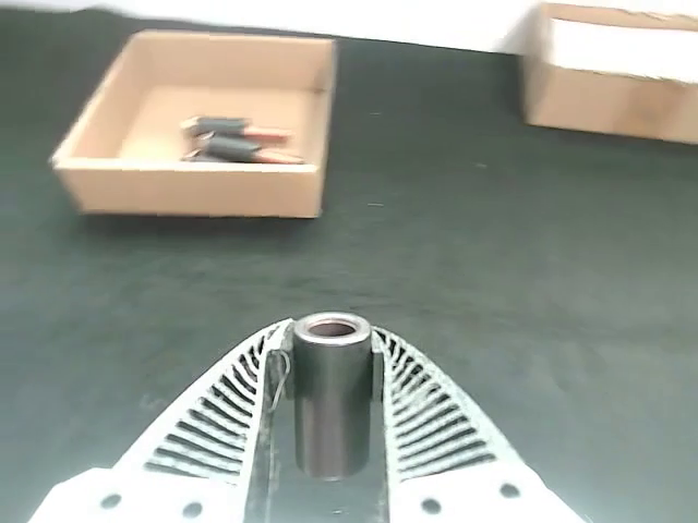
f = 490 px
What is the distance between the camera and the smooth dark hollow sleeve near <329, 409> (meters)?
It's roughly 0.121 m from the lens.
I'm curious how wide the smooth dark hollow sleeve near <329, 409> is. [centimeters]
I'd estimate 2.0 cm.
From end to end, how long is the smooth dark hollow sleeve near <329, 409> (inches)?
I'd put the smooth dark hollow sleeve near <329, 409> at 1.7 in.
